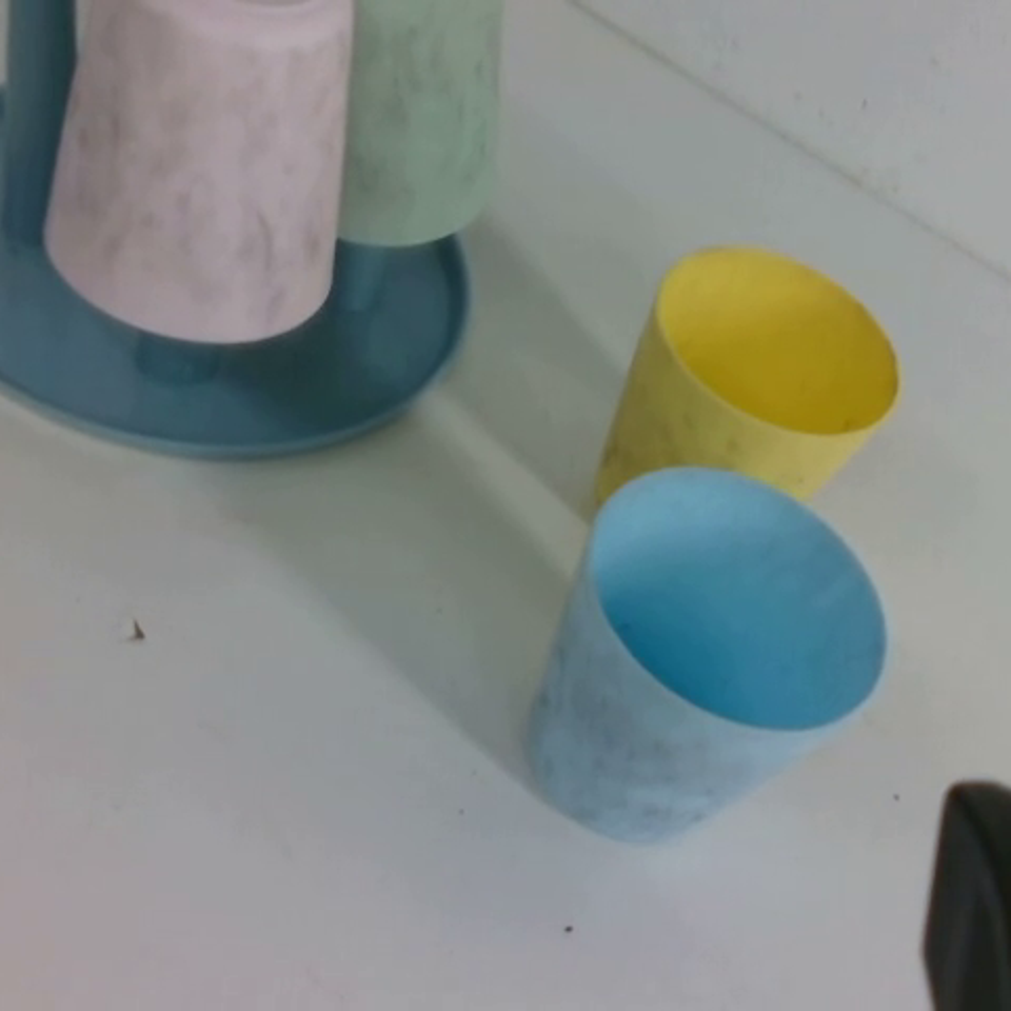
Camera distance of the cup near (721, 643) in centimetres?
Answer: about 35.3 cm
How wide is the cup near (721, 643), so I know how far to open the claw in centimetres?
Answer: about 7.0 cm
I'd like the real length of the cup near (721, 643), please. Give it in centimetres.
Answer: about 9.9 cm
